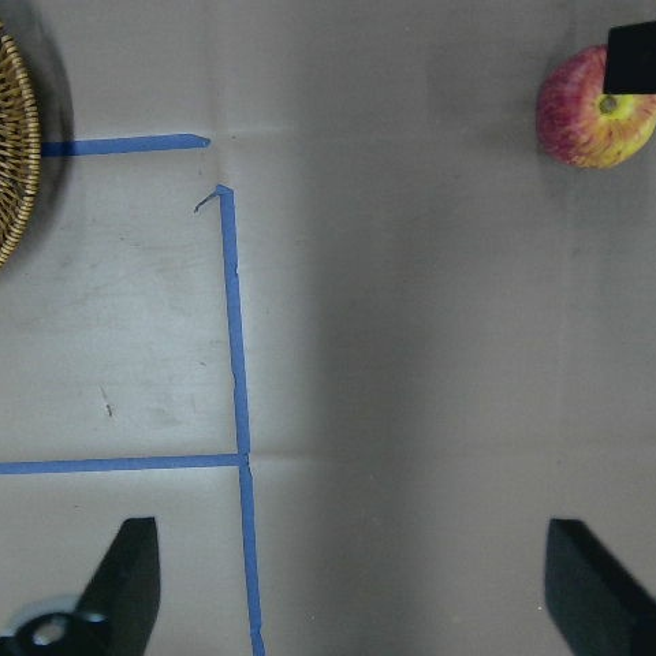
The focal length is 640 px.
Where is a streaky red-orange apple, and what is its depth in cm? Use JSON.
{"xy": [591, 129], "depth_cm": 36.3}
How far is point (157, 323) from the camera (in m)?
0.460
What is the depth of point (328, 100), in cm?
42.3
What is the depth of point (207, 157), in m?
0.434
